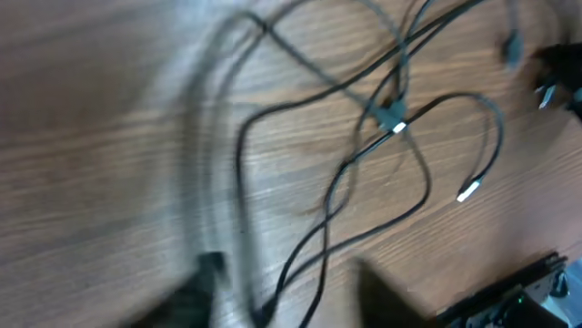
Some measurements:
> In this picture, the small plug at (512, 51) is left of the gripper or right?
right
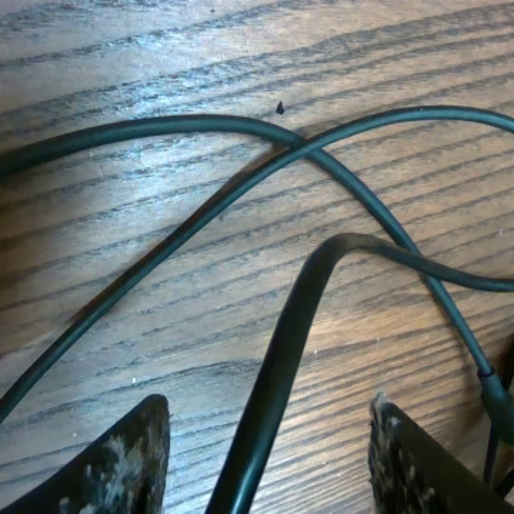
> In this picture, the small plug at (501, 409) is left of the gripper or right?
right
